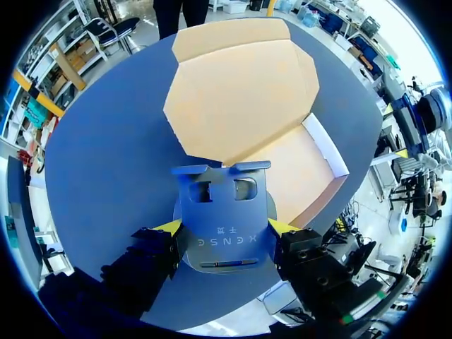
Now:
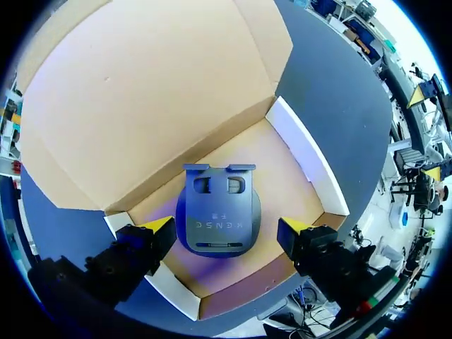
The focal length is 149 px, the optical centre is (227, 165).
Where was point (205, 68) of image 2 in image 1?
[289, 97]
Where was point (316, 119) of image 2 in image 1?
[326, 126]
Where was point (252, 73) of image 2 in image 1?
[303, 101]
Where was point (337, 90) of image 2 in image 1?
[339, 109]
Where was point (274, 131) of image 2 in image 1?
[306, 131]
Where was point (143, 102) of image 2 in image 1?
[268, 105]
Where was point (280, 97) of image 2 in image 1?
[312, 113]
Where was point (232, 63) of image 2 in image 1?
[297, 96]
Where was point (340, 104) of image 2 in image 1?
[340, 118]
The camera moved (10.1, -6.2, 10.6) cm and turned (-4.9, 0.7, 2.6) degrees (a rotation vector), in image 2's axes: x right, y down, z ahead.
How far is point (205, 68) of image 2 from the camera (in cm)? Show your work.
In image 1: (289, 97)
Lens distortion: too large to triangulate
Depth by eye ≈ 8.1 cm
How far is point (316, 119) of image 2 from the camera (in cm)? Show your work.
In image 1: (326, 126)
Lens distortion: too large to triangulate
Depth by eye ≈ 16.2 cm
